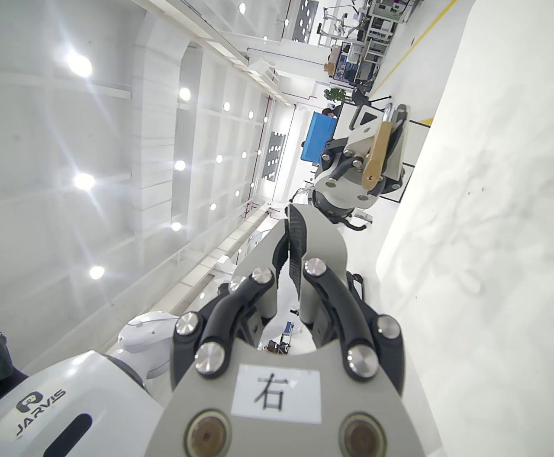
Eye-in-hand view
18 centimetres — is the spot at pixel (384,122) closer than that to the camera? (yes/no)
yes
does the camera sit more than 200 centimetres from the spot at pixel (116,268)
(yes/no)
yes
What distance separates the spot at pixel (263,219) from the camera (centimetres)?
around 617.6 centimetres
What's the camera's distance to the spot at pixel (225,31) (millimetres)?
around 3586 millimetres
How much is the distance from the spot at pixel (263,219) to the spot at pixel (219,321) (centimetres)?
around 612.5 centimetres
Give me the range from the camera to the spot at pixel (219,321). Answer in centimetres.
around 6.8 centimetres
